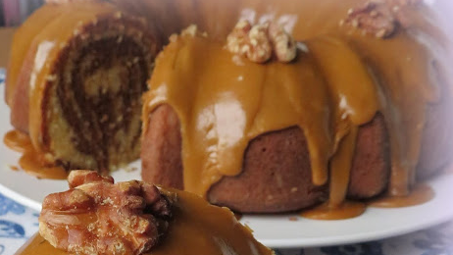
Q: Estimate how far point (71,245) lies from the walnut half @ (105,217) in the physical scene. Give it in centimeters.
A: ~1.1 cm
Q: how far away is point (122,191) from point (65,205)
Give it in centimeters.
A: ~1.5 cm
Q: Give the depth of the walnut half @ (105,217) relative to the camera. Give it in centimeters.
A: ~26.4 cm
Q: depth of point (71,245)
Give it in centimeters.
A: ~26.4 cm
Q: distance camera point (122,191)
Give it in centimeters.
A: ~26.8 cm
